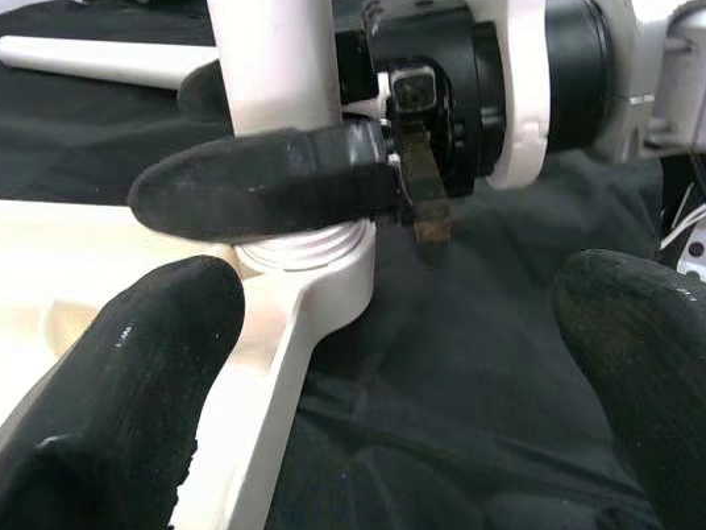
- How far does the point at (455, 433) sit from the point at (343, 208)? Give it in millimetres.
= 94
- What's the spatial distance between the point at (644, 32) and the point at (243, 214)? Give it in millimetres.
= 114
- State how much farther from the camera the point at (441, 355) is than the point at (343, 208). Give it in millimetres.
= 78
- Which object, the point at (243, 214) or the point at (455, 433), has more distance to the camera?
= point at (455, 433)
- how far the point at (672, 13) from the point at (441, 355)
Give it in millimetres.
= 134
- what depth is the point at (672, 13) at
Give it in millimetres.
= 134
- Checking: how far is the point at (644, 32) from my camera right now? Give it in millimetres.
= 135
